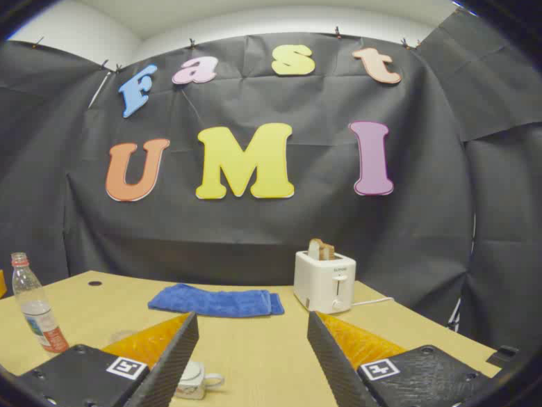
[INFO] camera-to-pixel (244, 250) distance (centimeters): 80
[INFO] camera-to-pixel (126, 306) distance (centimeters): 50
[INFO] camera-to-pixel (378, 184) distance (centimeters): 76
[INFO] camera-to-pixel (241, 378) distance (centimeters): 26
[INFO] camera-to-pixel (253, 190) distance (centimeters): 82
